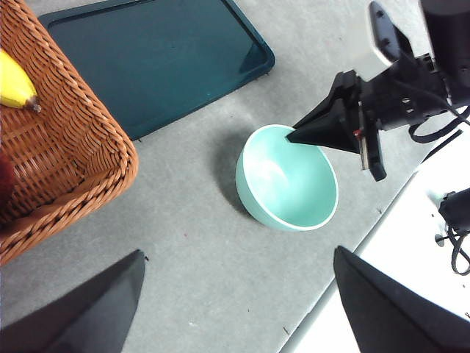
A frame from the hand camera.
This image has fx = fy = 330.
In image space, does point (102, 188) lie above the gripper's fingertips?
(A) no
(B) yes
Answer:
(B)
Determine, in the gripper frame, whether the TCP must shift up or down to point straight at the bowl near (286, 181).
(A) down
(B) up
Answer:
(A)
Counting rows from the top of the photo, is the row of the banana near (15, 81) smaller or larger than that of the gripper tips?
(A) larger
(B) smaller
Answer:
(B)
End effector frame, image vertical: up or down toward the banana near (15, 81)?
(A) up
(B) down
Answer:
(A)
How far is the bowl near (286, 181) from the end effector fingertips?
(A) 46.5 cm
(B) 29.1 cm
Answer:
(B)
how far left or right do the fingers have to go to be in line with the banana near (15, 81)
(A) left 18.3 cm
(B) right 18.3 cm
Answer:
(A)
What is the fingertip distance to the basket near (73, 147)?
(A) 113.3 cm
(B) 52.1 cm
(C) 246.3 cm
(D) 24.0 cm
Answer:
(D)
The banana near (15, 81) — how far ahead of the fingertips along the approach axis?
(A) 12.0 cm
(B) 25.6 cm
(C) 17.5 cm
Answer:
(C)
